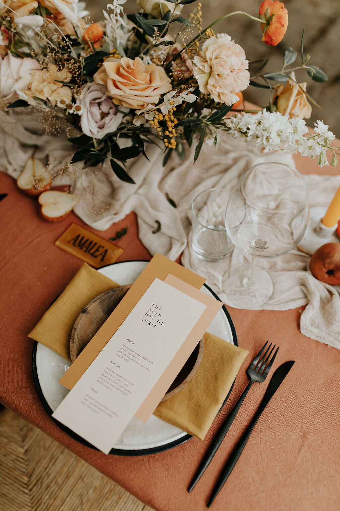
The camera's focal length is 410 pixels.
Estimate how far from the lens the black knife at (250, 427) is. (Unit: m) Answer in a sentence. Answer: The camera sees the black knife at (250, 427) at a depth of 0.492 m.
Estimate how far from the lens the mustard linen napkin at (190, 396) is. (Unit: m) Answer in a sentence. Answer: The camera sees the mustard linen napkin at (190, 396) at a depth of 0.472 m.
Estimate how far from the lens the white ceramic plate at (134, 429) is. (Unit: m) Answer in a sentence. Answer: The camera sees the white ceramic plate at (134, 429) at a depth of 0.461 m.
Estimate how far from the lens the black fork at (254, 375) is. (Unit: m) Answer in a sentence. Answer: The camera sees the black fork at (254, 375) at a depth of 0.524 m.
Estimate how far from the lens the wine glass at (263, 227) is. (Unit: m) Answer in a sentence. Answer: The camera sees the wine glass at (263, 227) at a depth of 0.545 m.
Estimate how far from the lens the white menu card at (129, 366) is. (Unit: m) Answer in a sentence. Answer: The camera sees the white menu card at (129, 366) at a depth of 0.475 m.
